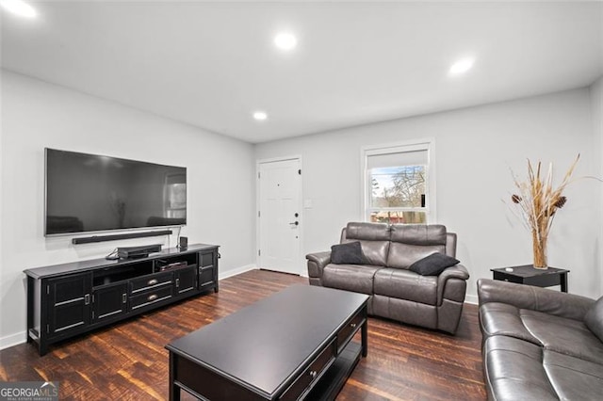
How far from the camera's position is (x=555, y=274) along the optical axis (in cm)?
255

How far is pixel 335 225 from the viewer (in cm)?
438

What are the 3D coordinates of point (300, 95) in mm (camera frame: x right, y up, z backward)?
(-17, 1231, -3004)

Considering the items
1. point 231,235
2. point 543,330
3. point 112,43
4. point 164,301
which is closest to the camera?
point 543,330

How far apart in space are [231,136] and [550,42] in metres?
4.26

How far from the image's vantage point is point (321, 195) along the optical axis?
14.9 feet

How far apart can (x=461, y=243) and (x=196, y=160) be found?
4.08 m

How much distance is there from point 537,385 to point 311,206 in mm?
3682

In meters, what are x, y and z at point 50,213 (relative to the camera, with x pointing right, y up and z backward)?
(-2.50, -0.13, -2.55)

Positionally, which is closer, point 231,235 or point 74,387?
point 74,387

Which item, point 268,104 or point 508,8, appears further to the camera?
point 268,104

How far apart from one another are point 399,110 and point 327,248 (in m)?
2.45

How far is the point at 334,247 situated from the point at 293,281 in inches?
50.5

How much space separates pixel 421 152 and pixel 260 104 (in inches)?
93.2

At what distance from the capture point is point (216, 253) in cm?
384

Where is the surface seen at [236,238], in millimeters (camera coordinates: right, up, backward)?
(-1222, -723, -4855)

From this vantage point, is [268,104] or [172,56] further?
[268,104]

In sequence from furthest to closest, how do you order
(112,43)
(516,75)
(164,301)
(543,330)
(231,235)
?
(231,235), (164,301), (516,75), (112,43), (543,330)

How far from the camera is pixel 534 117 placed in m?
3.02

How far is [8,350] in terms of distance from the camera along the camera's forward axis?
226 centimetres

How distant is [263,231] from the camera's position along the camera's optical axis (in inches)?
205

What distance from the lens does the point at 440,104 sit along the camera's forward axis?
329 centimetres

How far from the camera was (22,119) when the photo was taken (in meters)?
2.45
